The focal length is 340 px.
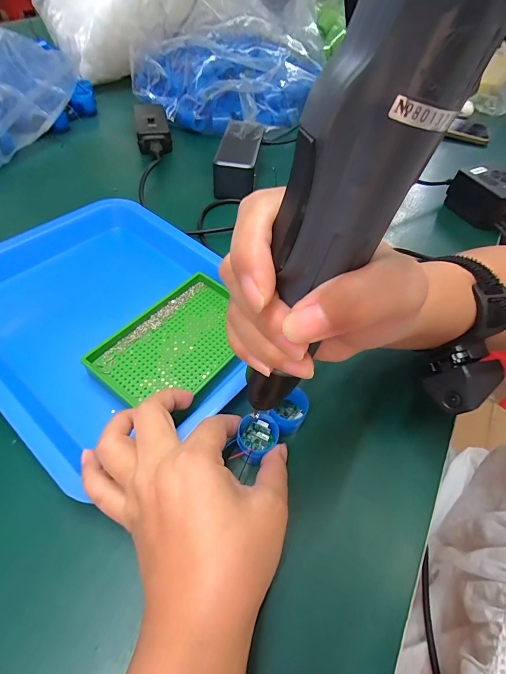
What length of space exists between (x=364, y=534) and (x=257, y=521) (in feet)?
0.408

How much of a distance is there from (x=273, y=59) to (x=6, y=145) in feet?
1.459

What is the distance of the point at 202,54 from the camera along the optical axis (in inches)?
21.72

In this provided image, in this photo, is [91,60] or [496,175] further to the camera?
[91,60]

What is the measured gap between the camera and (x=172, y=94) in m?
0.576

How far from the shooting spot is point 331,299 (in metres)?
0.125

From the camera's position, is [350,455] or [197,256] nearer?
[350,455]

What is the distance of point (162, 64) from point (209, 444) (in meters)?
0.651

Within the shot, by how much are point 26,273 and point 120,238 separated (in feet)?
0.341

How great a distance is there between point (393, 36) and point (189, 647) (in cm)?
22.1

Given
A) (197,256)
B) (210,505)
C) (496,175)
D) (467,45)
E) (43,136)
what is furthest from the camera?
(43,136)

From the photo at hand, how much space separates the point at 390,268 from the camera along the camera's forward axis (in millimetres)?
129

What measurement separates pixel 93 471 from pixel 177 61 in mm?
649

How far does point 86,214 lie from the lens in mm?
379

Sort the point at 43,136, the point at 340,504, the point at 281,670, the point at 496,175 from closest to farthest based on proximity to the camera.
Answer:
the point at 281,670
the point at 340,504
the point at 496,175
the point at 43,136

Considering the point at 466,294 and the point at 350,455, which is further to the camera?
the point at 350,455

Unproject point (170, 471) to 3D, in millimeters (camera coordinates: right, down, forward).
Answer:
(-42, 69, 175)

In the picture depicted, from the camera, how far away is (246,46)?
57.9cm

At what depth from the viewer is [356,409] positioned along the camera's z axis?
0.278 meters

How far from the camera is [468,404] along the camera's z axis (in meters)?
0.220

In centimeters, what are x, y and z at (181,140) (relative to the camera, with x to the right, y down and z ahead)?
(-11.8, -32.4, 56.0)

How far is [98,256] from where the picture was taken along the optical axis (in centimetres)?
38.3

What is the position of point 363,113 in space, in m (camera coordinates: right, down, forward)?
(0.031, -0.063, 0.095)
